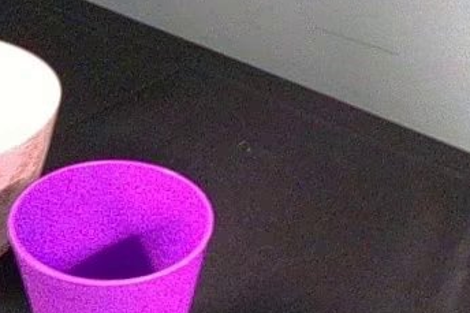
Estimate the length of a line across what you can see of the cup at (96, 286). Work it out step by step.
Physical span: about 5.6 cm
Endpoints: (32, 306), (203, 253)
Span in pixels = sqrt((203 - 32)^2 + (306 - 253)^2) = 179 px
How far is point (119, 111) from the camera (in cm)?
39.7
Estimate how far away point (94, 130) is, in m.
0.37
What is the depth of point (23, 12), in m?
0.51
